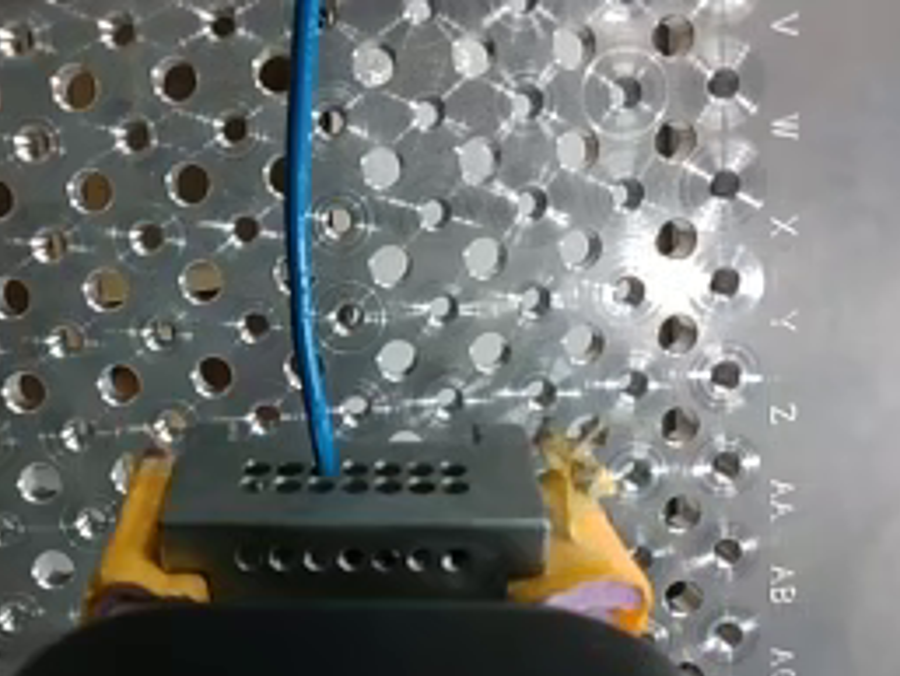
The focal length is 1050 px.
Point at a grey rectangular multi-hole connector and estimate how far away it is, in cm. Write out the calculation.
Position in the image: (421, 527)
Endpoints: (166, 513), (544, 513)
Apparent span = 544 - 166 = 378 px
Real span ≈ 4.2 cm
Distance from the camera = focal length * real span / apparent span = 1050 * 4.2 / 378 = 11.7 cm
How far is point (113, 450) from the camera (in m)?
0.229
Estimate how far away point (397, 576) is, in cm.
11.7
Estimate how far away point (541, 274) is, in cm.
22.5
